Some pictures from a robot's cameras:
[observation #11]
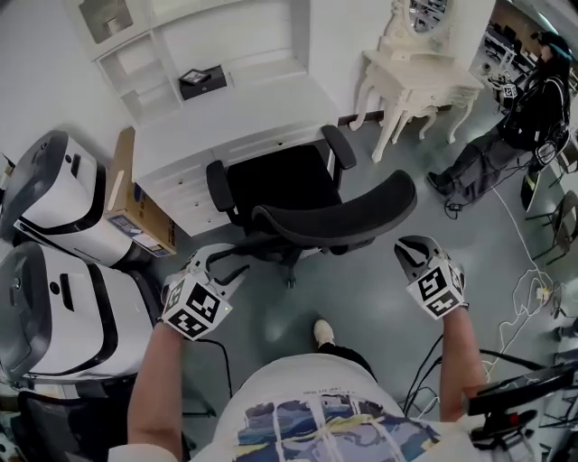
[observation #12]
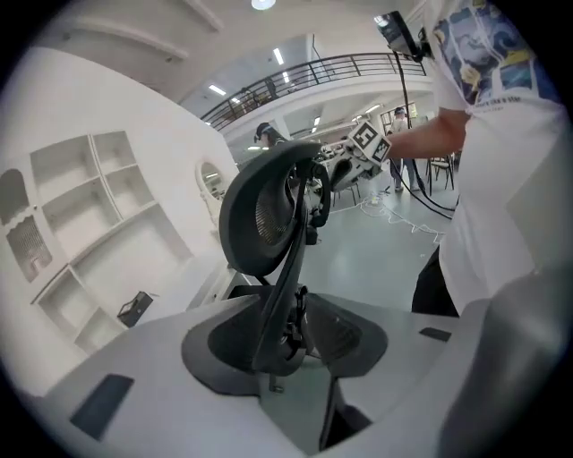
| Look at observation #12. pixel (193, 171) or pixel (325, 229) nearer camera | Pixel (193, 171). |
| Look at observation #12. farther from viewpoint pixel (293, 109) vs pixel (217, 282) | Pixel (293, 109). |
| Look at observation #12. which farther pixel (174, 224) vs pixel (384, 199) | Pixel (384, 199). |
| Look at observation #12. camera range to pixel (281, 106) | 281 centimeters. |
